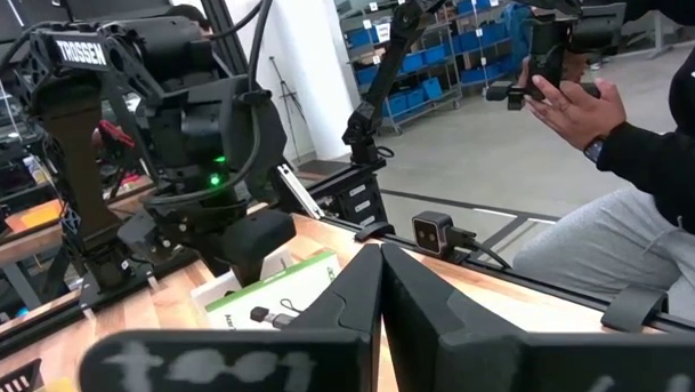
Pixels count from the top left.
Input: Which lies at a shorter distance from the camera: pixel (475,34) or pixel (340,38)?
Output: pixel (340,38)
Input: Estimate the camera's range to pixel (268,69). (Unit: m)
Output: 3.86 m
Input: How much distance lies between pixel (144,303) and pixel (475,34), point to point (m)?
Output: 4.78 m
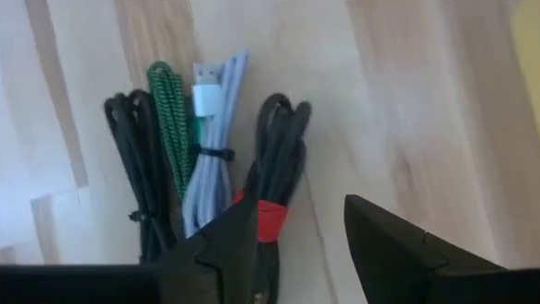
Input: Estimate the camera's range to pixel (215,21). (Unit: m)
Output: 0.18 m
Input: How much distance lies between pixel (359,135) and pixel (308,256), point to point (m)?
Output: 0.07 m
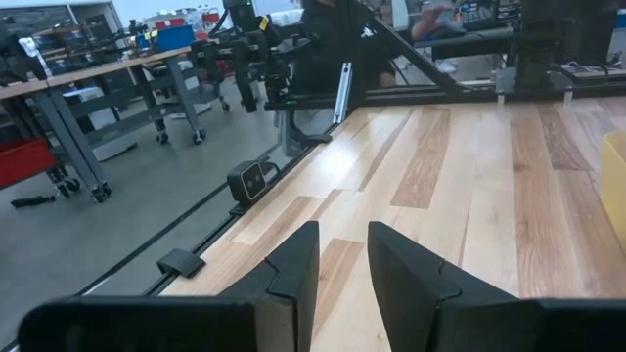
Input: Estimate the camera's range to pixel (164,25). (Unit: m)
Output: 2.48 m
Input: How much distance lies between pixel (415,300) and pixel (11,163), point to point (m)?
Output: 2.93 m
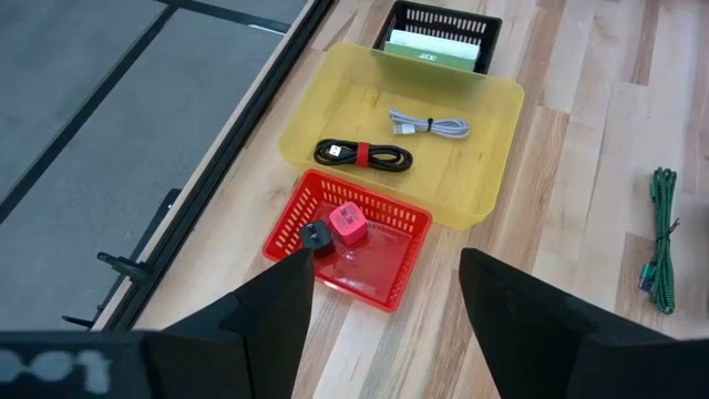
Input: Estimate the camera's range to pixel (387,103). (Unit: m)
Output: 0.52 m
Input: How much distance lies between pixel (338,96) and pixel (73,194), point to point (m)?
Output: 1.44 m
